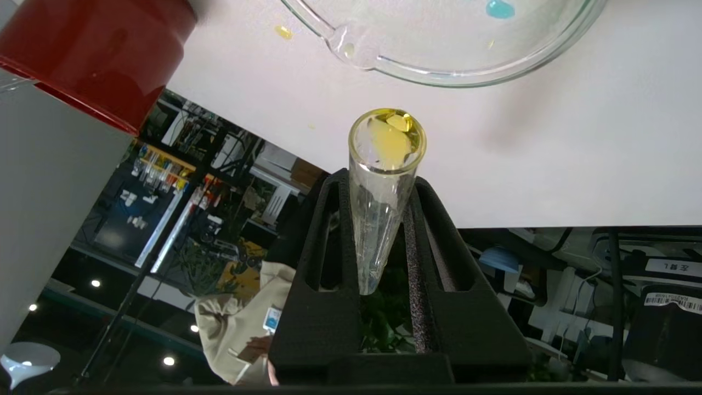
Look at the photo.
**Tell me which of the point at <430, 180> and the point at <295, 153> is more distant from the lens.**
The point at <295, 153>

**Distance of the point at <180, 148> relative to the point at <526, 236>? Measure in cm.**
252.9 cm

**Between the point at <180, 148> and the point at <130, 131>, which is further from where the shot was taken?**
The point at <180, 148>

